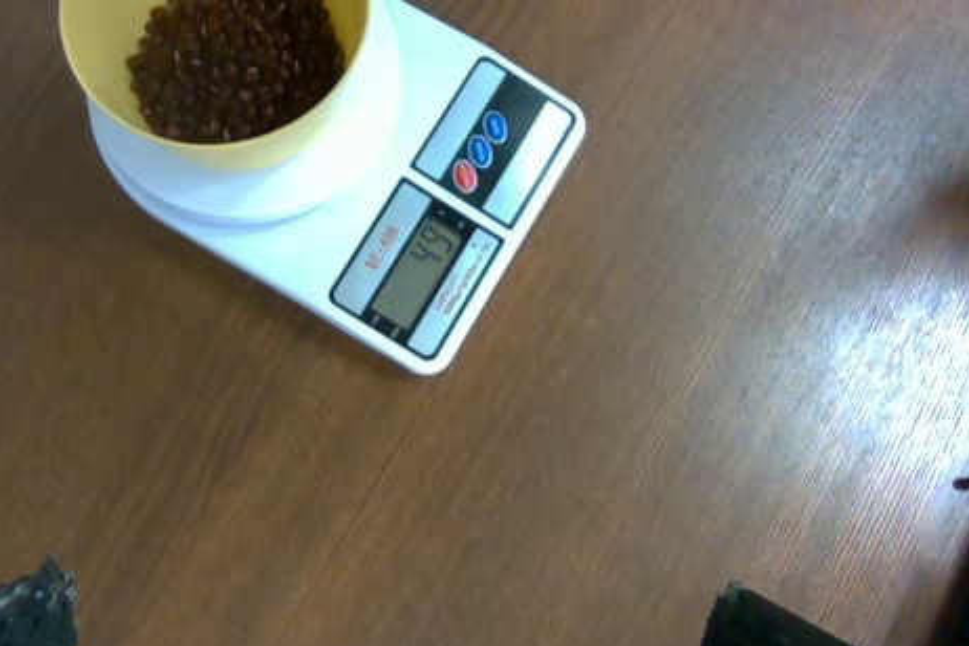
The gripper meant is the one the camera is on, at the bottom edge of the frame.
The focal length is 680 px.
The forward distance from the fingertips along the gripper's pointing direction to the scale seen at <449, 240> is 0.24 m.
